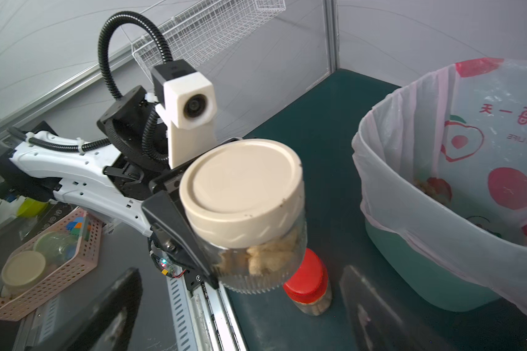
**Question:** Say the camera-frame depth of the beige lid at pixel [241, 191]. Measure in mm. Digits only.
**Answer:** 123

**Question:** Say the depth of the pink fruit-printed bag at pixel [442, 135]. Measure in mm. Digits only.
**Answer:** 318

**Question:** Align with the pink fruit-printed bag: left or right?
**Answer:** right

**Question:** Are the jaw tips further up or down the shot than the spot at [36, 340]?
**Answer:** up

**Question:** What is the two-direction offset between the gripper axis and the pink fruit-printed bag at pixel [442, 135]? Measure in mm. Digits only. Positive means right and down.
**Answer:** (309, 22)

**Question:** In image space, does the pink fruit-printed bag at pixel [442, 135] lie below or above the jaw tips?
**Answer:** above

